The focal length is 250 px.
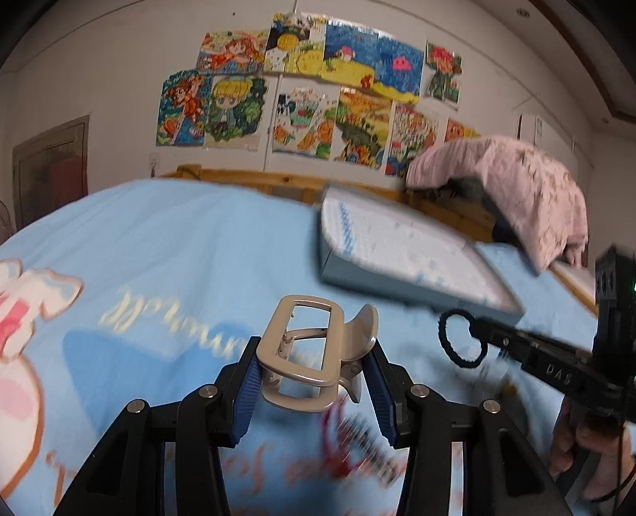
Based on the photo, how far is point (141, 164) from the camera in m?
0.945

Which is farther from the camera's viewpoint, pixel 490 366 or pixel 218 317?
pixel 490 366

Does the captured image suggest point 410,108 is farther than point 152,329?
Yes

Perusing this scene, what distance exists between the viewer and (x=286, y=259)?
0.278m

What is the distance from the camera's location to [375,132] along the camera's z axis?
107.9cm

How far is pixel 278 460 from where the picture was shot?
105 millimetres

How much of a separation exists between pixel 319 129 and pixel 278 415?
1134 millimetres

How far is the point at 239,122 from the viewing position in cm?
96.9

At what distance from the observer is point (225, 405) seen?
6.5 centimetres

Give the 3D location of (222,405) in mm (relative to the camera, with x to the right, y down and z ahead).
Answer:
(-30, 46, 66)

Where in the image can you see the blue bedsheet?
(203,248)

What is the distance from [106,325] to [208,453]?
0.422 ft

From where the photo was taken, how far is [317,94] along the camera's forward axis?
968 mm

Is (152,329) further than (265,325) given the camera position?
No

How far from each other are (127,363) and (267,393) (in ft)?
0.287

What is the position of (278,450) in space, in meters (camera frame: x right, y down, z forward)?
(-0.022, 0.107, 0.110)

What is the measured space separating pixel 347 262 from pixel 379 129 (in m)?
1.063

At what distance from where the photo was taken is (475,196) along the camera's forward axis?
74.6 cm
